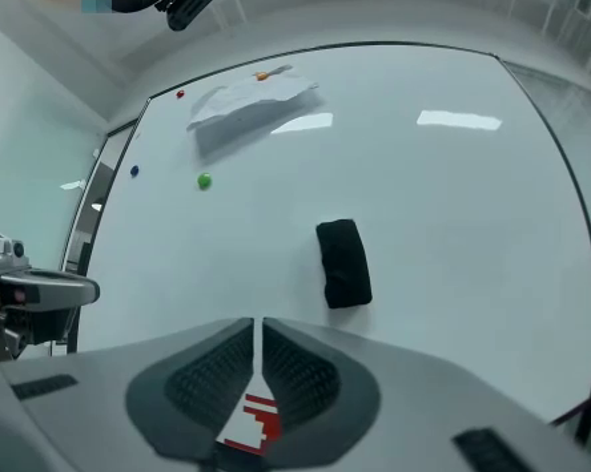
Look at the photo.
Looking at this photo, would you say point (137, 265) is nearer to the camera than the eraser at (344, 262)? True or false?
false
